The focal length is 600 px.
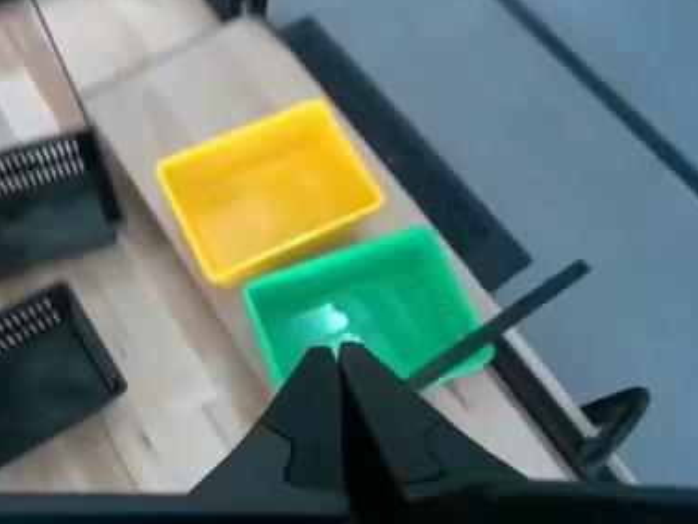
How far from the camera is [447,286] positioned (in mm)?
484

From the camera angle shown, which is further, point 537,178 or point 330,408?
point 537,178

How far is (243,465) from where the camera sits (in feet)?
0.203

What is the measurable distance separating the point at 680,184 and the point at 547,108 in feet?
1.438

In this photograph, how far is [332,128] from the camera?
512 mm

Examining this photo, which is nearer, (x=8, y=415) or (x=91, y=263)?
(x=8, y=415)

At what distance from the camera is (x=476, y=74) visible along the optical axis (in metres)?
1.951

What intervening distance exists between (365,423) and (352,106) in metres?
1.010

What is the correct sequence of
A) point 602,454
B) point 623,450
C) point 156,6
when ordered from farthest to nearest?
point 623,450
point 156,6
point 602,454

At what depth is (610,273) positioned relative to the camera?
5.602ft

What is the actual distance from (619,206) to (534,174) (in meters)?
0.253

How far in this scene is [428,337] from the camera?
49.9 centimetres

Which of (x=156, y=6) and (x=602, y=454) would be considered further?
(x=156, y=6)

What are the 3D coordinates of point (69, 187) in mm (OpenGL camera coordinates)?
(-278, 74, -568)

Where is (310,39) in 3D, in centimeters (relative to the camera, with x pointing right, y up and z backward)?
(-7.4, 40.4, -110.0)

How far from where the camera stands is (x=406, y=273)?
500 mm

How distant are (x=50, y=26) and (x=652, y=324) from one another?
1562 mm

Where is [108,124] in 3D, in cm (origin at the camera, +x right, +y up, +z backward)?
(-23.3, 13.3, -55.8)

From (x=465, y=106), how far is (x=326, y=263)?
5.103ft

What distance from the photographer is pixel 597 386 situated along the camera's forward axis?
154.6cm

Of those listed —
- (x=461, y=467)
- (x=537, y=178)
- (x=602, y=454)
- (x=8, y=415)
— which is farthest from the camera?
(x=537, y=178)

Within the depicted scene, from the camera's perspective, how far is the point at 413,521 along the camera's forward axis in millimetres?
62

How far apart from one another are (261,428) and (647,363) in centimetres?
172.0
